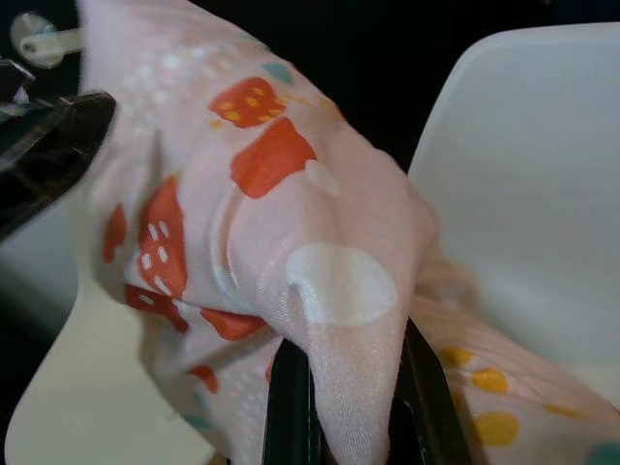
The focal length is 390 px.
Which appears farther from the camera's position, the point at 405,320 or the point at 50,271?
the point at 50,271

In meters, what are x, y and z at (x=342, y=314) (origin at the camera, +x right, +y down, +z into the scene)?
(0.005, 0.014, 0.064)

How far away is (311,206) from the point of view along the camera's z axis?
0.260ft

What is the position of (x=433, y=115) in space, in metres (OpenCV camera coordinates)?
(0.159, -0.145, 0.511)

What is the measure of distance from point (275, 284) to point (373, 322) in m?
0.019

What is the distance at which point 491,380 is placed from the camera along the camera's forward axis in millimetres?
94

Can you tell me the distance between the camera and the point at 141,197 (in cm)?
13.9

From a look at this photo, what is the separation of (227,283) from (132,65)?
10.9 cm

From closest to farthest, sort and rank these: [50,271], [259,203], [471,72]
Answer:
[259,203] → [471,72] → [50,271]

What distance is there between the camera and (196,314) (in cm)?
13.8

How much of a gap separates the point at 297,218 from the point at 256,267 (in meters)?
0.013

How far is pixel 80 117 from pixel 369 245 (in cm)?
12.1

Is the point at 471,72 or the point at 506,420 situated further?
the point at 471,72

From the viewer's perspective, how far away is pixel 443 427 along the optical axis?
0.064 meters

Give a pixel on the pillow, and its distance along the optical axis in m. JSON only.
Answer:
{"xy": [320, 282], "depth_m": 0.066}

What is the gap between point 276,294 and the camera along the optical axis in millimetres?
71

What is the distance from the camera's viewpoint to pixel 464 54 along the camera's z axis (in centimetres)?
48.8

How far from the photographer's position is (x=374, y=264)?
0.235 ft
